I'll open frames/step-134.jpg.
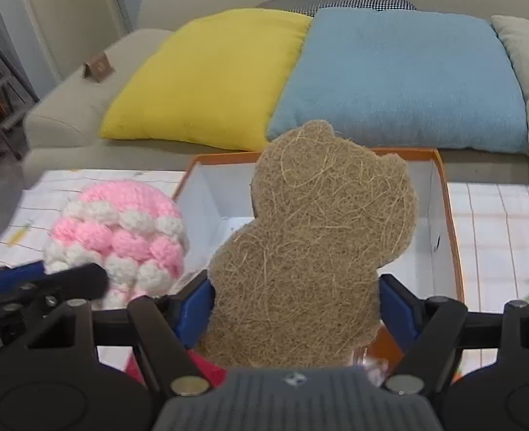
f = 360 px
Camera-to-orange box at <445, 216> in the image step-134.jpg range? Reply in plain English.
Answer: The distance from the camera to the orange box at <445, 216> in the image step-134.jpg is 321 millimetres.
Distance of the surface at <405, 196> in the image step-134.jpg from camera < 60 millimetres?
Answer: No
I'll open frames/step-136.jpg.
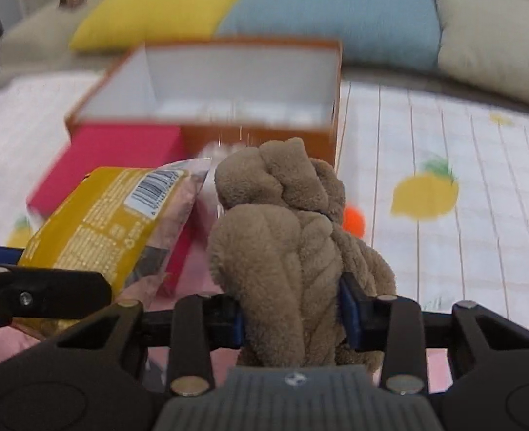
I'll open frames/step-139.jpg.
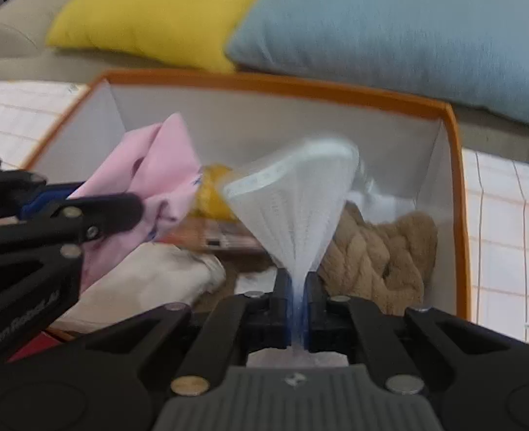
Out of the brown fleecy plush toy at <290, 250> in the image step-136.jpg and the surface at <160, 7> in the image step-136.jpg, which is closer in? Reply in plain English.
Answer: Between the brown fleecy plush toy at <290, 250> in the image step-136.jpg and the surface at <160, 7> in the image step-136.jpg, the one closer to the camera is the brown fleecy plush toy at <290, 250> in the image step-136.jpg.
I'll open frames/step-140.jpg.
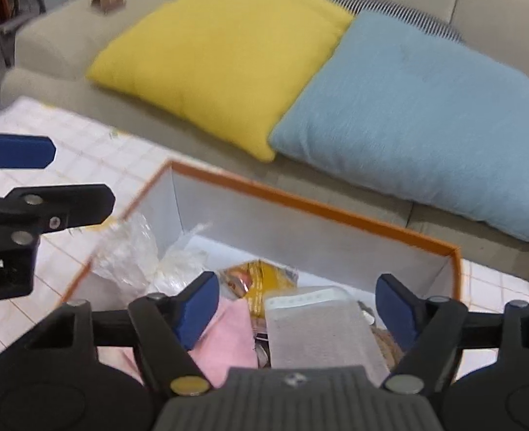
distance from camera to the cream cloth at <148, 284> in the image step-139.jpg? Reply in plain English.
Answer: The distance between the camera and the cream cloth at <148, 284> in the image step-139.jpg comes out to 217 millimetres.
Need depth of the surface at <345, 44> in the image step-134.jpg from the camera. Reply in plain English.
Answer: From the lens, the surface at <345, 44> in the image step-134.jpg is about 614 millimetres away.
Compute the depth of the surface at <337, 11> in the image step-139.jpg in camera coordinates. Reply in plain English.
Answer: The estimated depth of the surface at <337, 11> in the image step-139.jpg from the camera is 370 millimetres.
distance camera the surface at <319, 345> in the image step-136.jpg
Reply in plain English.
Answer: Along the camera's viewing axis, the surface at <319, 345> in the image step-136.jpg is 113 millimetres out.
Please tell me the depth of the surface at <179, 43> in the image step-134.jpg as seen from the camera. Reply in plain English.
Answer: The surface at <179, 43> in the image step-134.jpg sits 779 millimetres from the camera.
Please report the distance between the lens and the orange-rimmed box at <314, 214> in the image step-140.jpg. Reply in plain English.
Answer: The depth of the orange-rimmed box at <314, 214> in the image step-140.jpg is 335 millimetres.
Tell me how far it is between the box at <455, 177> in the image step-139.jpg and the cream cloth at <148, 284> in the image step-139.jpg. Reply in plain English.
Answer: Straight-line distance, the box at <455, 177> in the image step-139.jpg to the cream cloth at <148, 284> in the image step-139.jpg: 200 millimetres.
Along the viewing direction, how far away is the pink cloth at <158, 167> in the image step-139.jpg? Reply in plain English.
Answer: In camera coordinates, the pink cloth at <158, 167> in the image step-139.jpg has a depth of 177 millimetres.
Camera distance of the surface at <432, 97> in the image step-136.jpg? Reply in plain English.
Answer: The surface at <432, 97> in the image step-136.jpg lies at roughly 535 millimetres from the camera.
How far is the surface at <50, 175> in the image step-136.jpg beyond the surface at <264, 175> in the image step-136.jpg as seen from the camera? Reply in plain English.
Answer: Measured from the camera, the surface at <50, 175> in the image step-136.jpg sits behind the surface at <264, 175> in the image step-136.jpg by 142 millimetres.
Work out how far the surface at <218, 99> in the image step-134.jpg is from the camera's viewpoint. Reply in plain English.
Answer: The range from the camera to the surface at <218, 99> in the image step-134.jpg is 618 millimetres.
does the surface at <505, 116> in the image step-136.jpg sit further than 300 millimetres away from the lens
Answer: Yes
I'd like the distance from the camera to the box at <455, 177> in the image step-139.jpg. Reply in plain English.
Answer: The box at <455, 177> in the image step-139.jpg lies at roughly 202 millimetres from the camera.
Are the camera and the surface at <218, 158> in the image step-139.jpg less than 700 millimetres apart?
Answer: Yes
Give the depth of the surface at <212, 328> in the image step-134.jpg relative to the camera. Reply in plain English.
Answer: Along the camera's viewing axis, the surface at <212, 328> in the image step-134.jpg is 126 millimetres out.
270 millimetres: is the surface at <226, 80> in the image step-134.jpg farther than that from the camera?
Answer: Yes
